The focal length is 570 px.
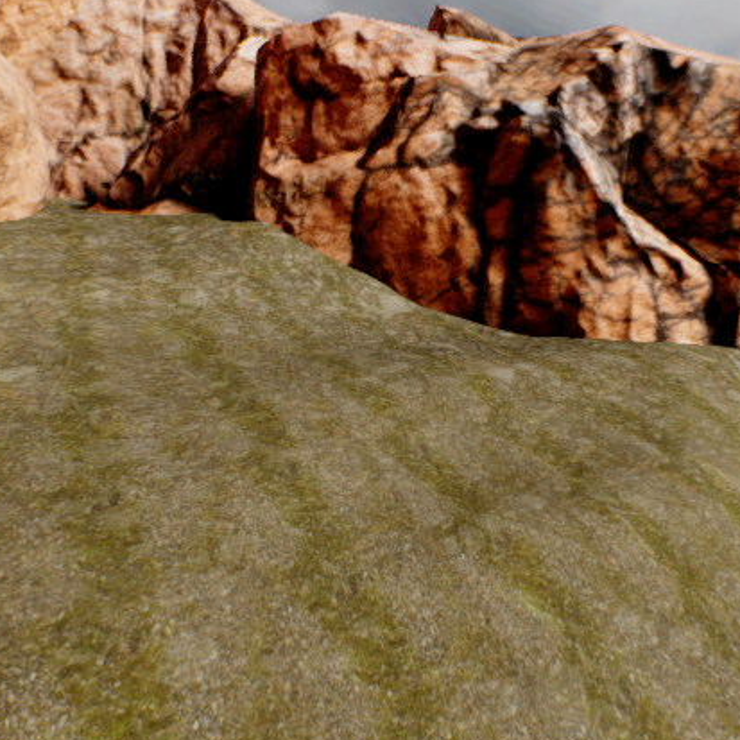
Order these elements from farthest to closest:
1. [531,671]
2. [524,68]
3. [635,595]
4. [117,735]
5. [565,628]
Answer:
[524,68] > [635,595] > [565,628] > [531,671] > [117,735]

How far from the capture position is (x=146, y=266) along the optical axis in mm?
22597

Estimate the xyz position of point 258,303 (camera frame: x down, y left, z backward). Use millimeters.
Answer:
(-2516, 4012, -21311)

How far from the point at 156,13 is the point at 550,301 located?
1988 inches

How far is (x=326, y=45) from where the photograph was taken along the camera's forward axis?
27079mm

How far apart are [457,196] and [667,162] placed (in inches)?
346

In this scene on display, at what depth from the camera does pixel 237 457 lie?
11.6 metres

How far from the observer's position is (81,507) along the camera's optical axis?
9831 millimetres

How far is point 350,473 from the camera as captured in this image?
11836 millimetres

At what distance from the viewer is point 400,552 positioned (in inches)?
394

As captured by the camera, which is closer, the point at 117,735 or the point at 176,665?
the point at 117,735

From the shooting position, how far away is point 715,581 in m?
10.8

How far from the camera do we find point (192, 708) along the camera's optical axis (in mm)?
7034

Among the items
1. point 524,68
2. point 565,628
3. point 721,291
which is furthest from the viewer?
point 524,68

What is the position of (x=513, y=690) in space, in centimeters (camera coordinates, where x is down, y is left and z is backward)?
(434, -199, -800)

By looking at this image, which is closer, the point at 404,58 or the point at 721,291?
the point at 721,291

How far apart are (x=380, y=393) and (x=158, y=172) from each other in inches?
1114

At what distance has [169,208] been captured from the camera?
3272cm

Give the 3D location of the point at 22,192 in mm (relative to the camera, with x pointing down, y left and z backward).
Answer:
(-8192, 15731, -26825)

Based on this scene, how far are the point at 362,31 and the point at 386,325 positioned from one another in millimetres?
15392

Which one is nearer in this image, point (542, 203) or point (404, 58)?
point (542, 203)

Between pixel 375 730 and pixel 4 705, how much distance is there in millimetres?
4094

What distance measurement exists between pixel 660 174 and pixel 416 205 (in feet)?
33.6
